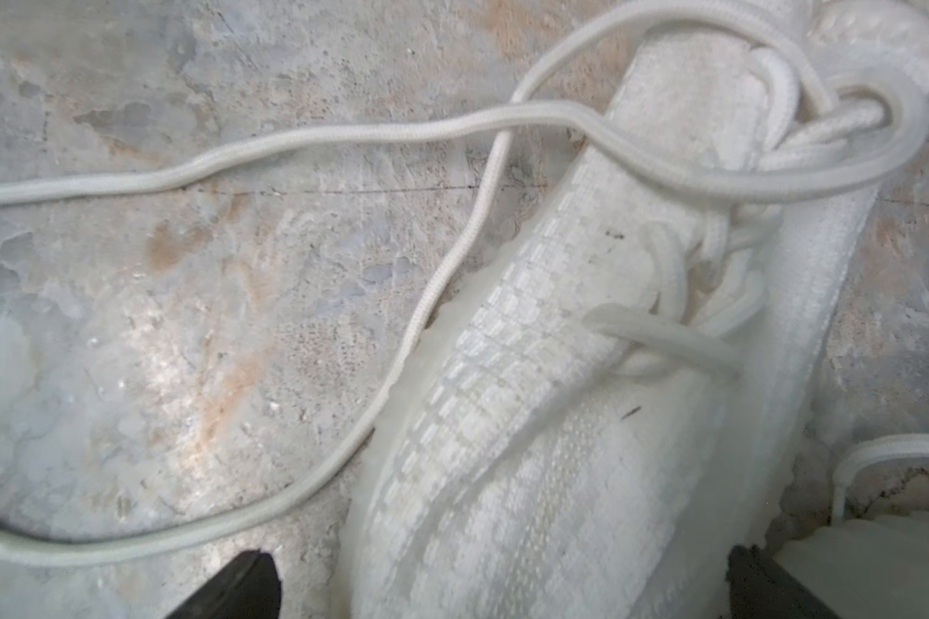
Q1. Gripper needs to face the shoe located at [582, 450]. What's the shift across and up/down (mm)? Answer in JSON. Use signs: + is right and up.
A1. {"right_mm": 18, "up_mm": 18}

Q2. Find the depth of the shoe located at [582, 450]. In mm, please. Answer in JSON.
A2. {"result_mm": 99}

